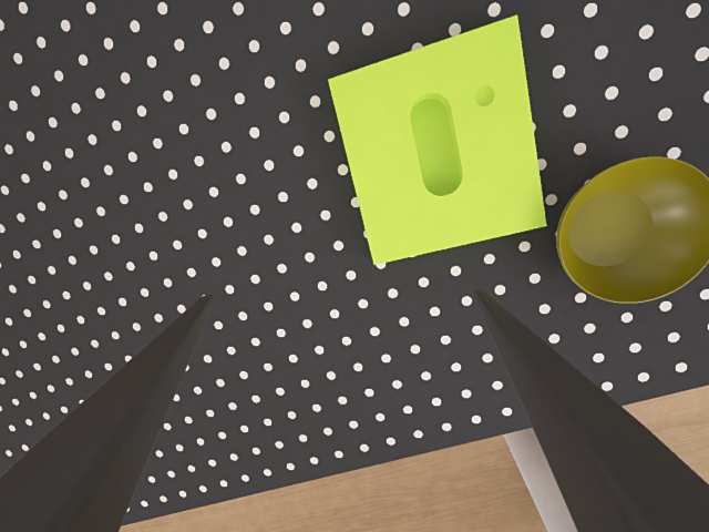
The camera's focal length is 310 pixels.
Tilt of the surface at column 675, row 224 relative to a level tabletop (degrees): 45
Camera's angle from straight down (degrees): 14
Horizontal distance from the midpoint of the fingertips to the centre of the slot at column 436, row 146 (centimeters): 10.6
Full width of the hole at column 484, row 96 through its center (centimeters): 1.7
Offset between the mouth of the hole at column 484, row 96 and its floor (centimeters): 0.4
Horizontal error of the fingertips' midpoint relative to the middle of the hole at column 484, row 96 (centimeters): 16.5
